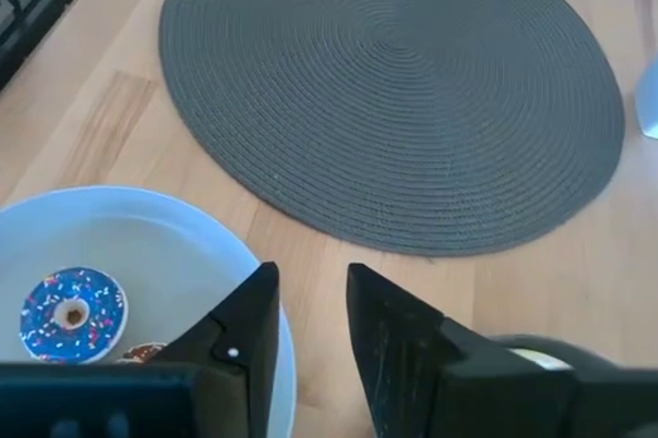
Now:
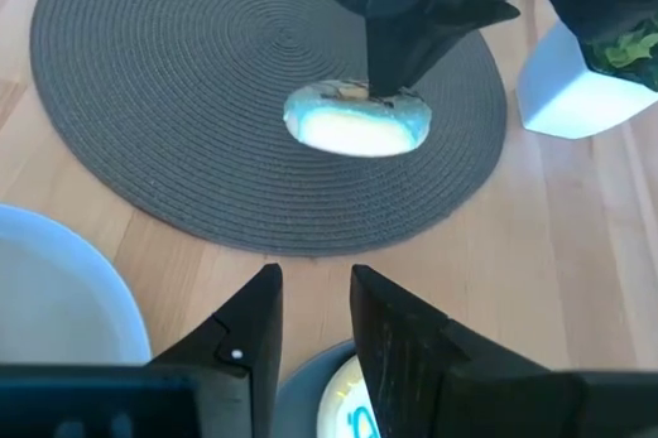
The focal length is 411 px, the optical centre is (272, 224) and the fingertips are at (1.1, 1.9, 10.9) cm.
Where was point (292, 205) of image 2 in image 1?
[408, 204]
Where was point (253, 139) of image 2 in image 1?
[368, 139]
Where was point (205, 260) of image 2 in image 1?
[327, 254]
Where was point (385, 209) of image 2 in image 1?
[499, 212]
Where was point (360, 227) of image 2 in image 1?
[476, 230]
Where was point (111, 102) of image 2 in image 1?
[233, 99]
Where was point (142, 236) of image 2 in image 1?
[267, 227]
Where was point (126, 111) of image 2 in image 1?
[248, 108]
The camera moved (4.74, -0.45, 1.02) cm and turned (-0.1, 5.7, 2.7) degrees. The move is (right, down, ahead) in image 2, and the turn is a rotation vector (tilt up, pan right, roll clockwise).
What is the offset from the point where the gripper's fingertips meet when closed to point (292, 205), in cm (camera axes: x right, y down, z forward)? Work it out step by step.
Match in image 1: (408, 204)
Lens distortion: small
Without the rotation = (408, 204) rotated by (0.1, -5.7, -2.7) degrees = (363, 199)
Shift in x = 363 − 292 = 71 px
Pixels from centre = 363 − 272 = 91 px
Depth = (focal length × move right − pixels from centre × move ahead) / shift = (411 × 4.74 − 91 × 1.02) / 71 = (1948.14 − 92.82) / 71 = 1855.32 / 71 = 26.1 cm
Right of the camera = (x − centre x) × depth / focal length = (292 − 272) × 26.1 / 411 = 1.3 cm
Down from the camera = (y − centre y) × depth / focal length = (205 − 224) × 26.1 / 411 = -1.2 cm
Offset = (right, down, depth) − fingertips = (1.3, -1.2, 26.1) − (1.1, 1.9, 10.9) = (0.2, -3.1, 15.2) cm
Between the fingers? no
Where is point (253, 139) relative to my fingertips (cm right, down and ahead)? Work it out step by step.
Match in image 1: (368, 139)
Lens distortion: small
Without the rotation = (368, 139) rotated by (0.1, -5.7, -2.7) degrees = (322, 136)
Shift in x = 322 − 253 = 69 px
Pixels from centre = 322 − 272 = 50 px
Depth = (focal length × move right − pixels from centre × move ahead) / shift = (411 × 4.74 − 50 × 1.02) / 69 = (1948.14 − 51) / 69 = 1897.14 / 69 = 27.5 cm
Right of the camera = (x − centre x) × depth / focal length = (253 − 272) × 27.5 / 411 = -1.3 cm
Down from the camera = (y − centre y) × depth / focal length = (139 − 224) × 27.5 / 411 = -5.7 cm
Offset = (right, down, depth) − fingertips = (-1.3, -5.7, 27.5) − (1.1, 1.9, 10.9) = (-2.4, -7.6, 16.6) cm
Between the fingers? no
